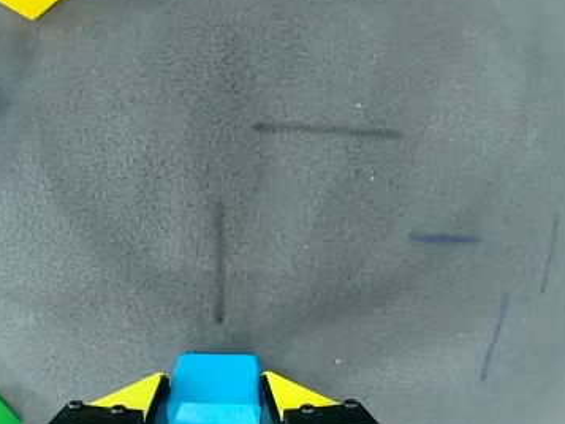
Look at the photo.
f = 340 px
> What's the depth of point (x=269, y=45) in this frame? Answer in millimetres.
104mm.
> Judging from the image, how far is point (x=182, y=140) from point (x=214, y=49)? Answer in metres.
0.033m.
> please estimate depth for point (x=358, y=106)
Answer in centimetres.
11.0cm.
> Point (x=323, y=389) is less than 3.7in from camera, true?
Nope.
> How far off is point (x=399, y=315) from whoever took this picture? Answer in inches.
4.8in.
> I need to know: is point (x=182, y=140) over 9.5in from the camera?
Nope.
